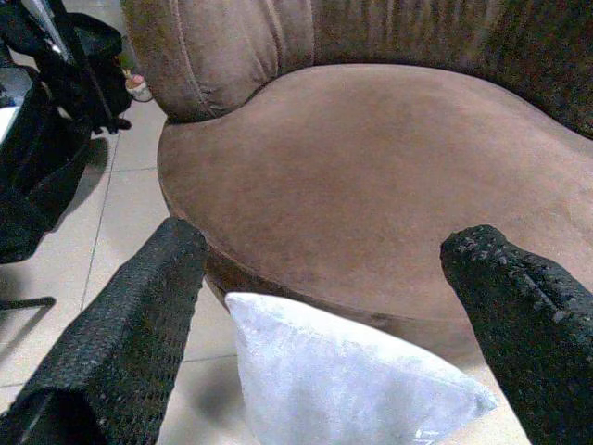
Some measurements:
Estimate the true distance between the pillow at pixel (343,390) and point (453,106).
Options: 28 centimetres | 51 centimetres
-> 51 centimetres
If I'm looking through this camera, how far away is point (316,188)?
Options: 103 centimetres | 50 centimetres | 25 centimetres | 12 centimetres
-> 50 centimetres
Checking: how far is point (567,40) from point (316,188)?
Options: 193 centimetres | 50 centimetres | 98 centimetres
-> 50 centimetres
Given point (191,281) and point (329,376), return the one farther from the camera.
Options: point (191,281) | point (329,376)
-> point (329,376)
Point (567,40) or the pillow at pixel (343,390), farther from camera?
Options: the pillow at pixel (343,390) | point (567,40)
-> point (567,40)
Estimate the camera's range to point (336,90).
Options: 67 centimetres | 99 centimetres
-> 67 centimetres
Please estimate how far point (336,90) lies from point (191,281).
Options: 64 centimetres | 37 centimetres
-> 64 centimetres
How far is point (356,115) from where the picture was taken?
Options: 268 centimetres | 128 centimetres | 61 centimetres | 562 centimetres
-> 61 centimetres
